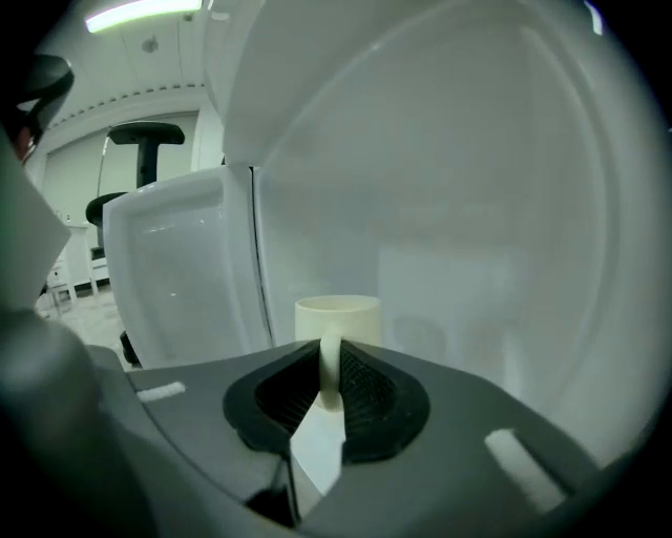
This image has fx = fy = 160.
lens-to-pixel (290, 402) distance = 68 millimetres
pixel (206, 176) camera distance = 173 millimetres
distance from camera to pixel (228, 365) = 62 millimetres
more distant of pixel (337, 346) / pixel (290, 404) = pixel (337, 346)
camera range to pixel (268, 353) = 81 millimetres
